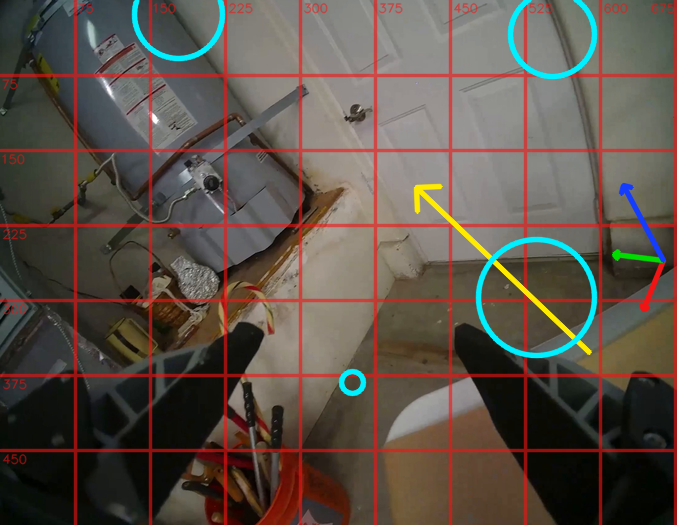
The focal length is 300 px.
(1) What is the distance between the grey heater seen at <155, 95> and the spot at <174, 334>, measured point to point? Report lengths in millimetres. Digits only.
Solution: 883
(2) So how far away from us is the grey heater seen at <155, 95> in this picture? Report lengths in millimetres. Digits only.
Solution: 984
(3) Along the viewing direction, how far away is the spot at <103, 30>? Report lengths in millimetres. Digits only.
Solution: 837
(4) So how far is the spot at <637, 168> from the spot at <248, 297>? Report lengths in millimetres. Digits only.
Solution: 1317
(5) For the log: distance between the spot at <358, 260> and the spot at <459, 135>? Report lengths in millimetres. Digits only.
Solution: 711
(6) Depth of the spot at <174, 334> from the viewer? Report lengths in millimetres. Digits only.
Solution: 1132
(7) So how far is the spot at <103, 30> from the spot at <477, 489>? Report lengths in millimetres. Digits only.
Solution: 1506
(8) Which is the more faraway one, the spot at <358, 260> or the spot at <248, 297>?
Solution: spot at <358, 260>
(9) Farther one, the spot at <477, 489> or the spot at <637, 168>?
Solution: spot at <637, 168>
